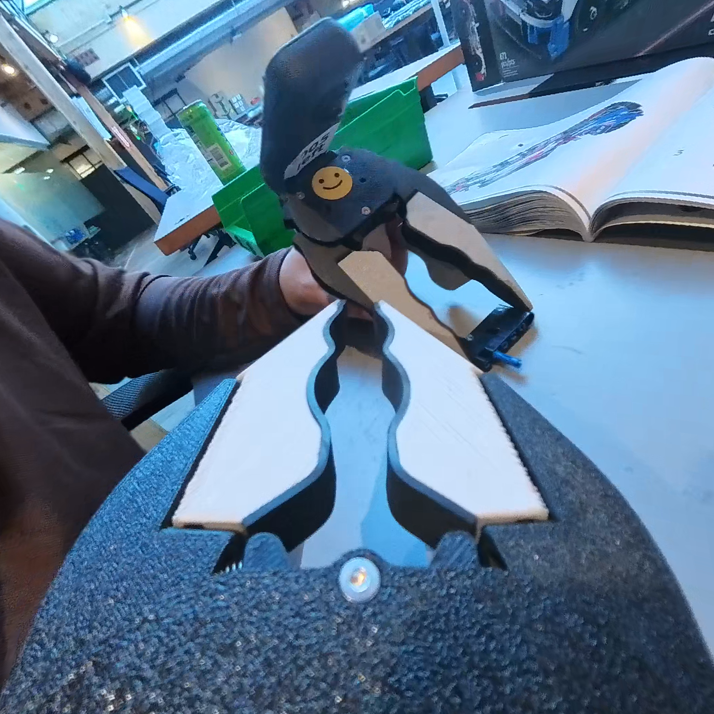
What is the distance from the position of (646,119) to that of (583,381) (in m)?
0.223

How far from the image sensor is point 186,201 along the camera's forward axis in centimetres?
96.2

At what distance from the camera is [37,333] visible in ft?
0.908

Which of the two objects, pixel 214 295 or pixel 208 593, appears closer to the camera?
pixel 208 593

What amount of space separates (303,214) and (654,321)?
0.201 meters

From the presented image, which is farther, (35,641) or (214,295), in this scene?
(214,295)

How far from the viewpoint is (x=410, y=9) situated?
260.9 cm

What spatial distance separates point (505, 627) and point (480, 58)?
0.834m

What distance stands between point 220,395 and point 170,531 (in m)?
0.034

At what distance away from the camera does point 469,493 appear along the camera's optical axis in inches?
2.70

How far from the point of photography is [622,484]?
14.6 cm

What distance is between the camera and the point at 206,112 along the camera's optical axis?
2.210ft

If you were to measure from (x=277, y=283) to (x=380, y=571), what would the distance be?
27.5 centimetres

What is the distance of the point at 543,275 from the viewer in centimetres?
24.9

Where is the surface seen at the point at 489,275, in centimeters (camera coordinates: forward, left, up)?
(22.0, -8.0, 5.0)

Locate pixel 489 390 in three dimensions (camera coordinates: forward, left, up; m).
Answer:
(0.092, -0.033, -0.008)

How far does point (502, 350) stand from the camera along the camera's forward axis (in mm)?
214

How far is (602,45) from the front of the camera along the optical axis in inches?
18.02

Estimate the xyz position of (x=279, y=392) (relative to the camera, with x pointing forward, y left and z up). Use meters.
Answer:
(0.091, 0.019, -0.008)

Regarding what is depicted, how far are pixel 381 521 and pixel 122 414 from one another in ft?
1.190
